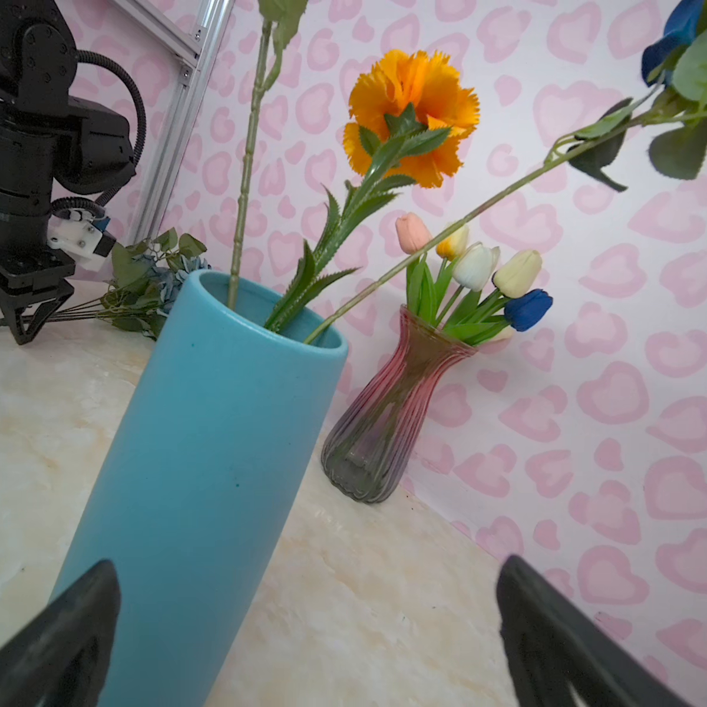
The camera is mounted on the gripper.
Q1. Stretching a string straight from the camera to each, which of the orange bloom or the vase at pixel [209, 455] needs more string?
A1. the orange bloom

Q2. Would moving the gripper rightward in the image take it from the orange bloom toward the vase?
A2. no

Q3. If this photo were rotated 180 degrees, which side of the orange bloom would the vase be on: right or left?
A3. right

